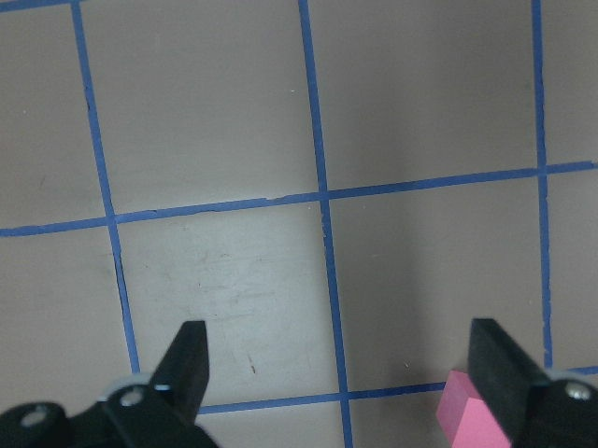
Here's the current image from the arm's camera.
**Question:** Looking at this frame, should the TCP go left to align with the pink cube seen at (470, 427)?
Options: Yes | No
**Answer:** No

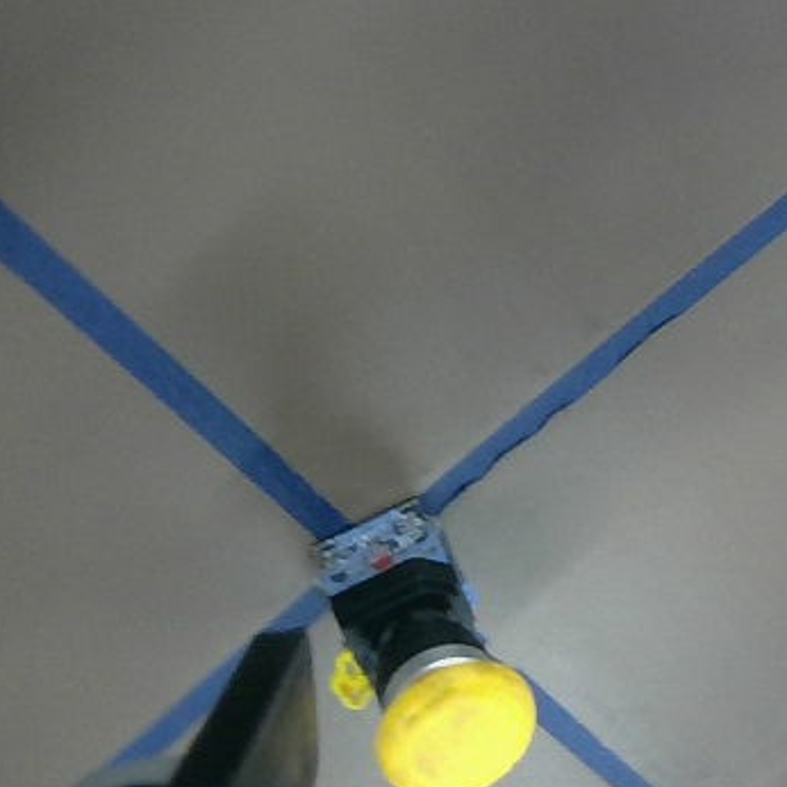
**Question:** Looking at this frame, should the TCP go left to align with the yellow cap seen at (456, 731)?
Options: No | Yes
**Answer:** Yes

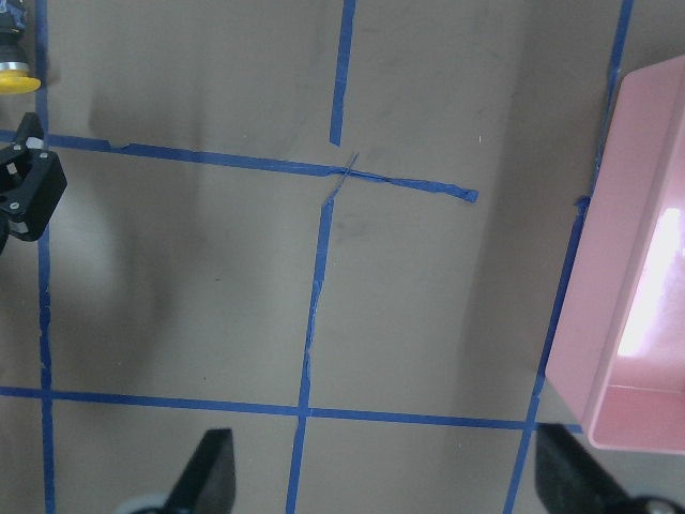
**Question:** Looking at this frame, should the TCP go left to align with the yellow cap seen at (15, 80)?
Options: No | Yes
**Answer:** Yes

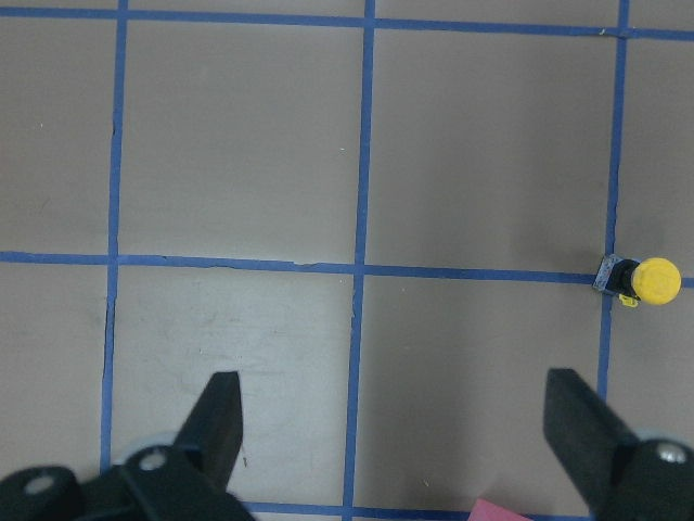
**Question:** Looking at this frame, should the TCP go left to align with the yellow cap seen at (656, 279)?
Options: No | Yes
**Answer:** No

